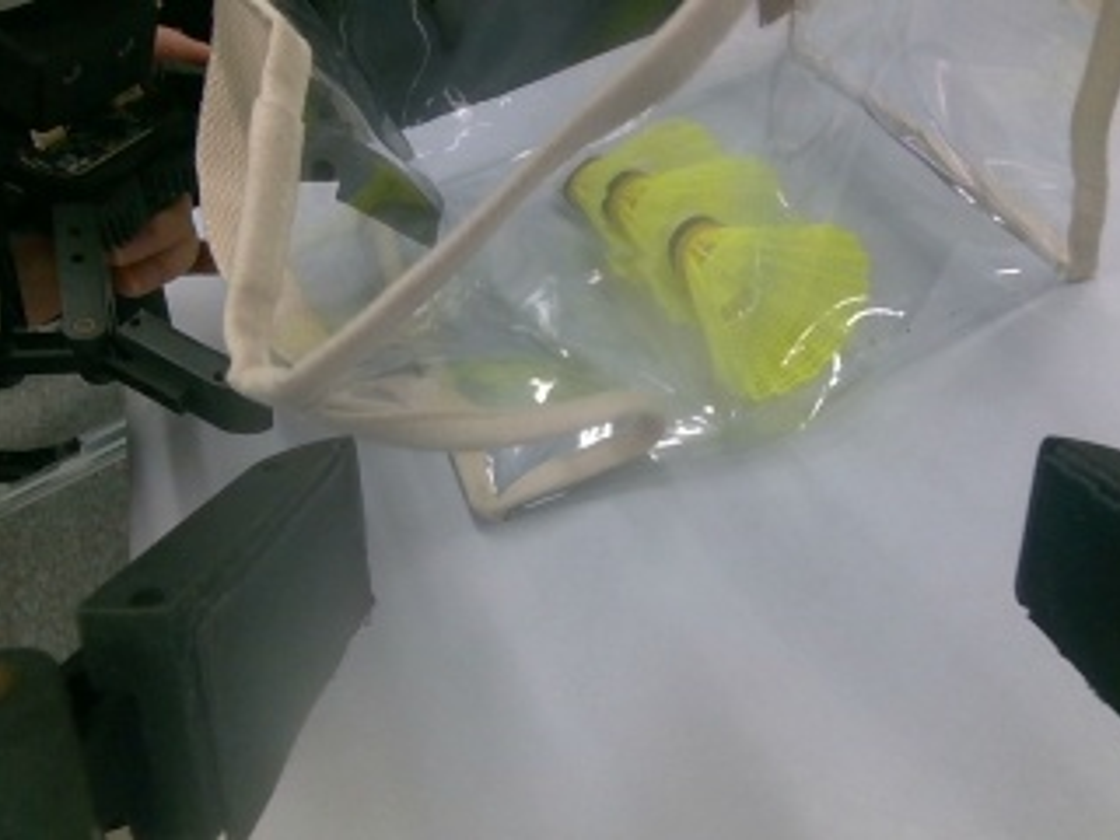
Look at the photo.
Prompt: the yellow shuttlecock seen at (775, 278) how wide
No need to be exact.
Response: To grasp the yellow shuttlecock seen at (775, 278), the gripper must open about 59 millimeters.

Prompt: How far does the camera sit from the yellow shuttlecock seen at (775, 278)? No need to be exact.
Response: The z-distance from the camera to the yellow shuttlecock seen at (775, 278) is 245 millimeters.

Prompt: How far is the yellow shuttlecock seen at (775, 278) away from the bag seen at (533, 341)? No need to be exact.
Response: The real-world distance between the yellow shuttlecock seen at (775, 278) and the bag seen at (533, 341) is approximately 106 millimeters.

